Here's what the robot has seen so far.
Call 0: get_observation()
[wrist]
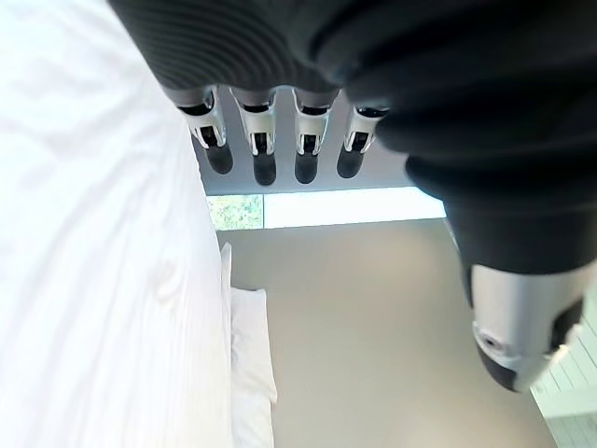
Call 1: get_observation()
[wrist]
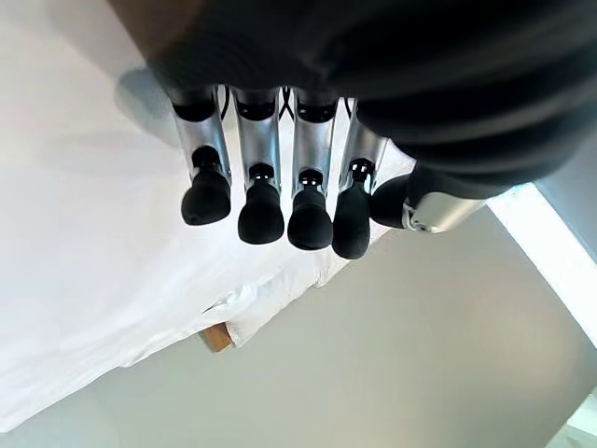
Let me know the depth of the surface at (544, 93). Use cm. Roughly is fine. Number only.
5
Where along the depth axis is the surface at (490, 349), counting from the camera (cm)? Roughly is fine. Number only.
107
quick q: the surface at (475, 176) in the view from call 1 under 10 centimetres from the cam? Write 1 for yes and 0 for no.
1
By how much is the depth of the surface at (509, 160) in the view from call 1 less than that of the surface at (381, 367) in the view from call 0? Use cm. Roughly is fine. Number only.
114
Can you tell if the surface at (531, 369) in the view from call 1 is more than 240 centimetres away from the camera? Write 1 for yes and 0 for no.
0
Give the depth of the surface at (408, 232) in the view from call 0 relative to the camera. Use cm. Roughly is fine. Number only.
162
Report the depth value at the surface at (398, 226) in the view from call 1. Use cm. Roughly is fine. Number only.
12
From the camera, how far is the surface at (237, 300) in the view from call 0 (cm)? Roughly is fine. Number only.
133
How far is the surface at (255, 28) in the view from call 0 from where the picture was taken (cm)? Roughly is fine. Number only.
7
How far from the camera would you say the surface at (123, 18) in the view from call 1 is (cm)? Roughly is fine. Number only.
8
